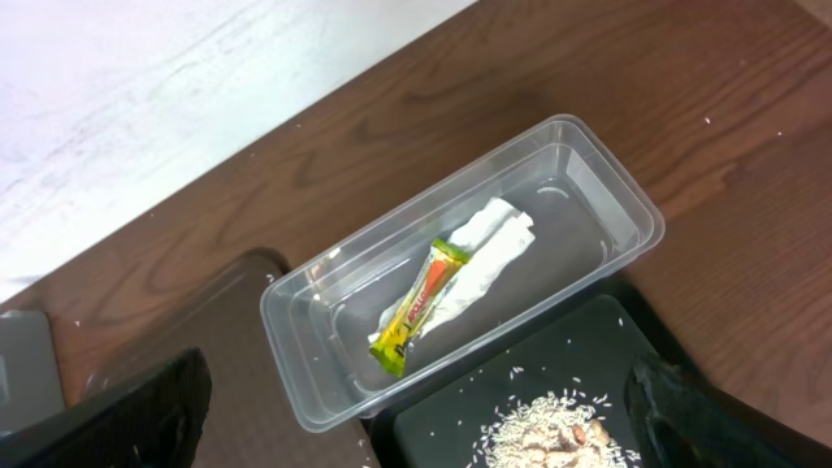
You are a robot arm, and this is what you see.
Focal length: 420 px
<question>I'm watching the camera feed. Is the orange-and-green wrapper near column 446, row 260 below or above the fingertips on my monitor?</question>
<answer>In the picture, the orange-and-green wrapper near column 446, row 260 is above the fingertips.</answer>
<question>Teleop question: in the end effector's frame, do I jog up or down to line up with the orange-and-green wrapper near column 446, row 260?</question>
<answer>It's down in the gripper's frame.</answer>
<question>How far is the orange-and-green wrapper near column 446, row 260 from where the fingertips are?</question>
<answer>Close to 13.0 in.</answer>
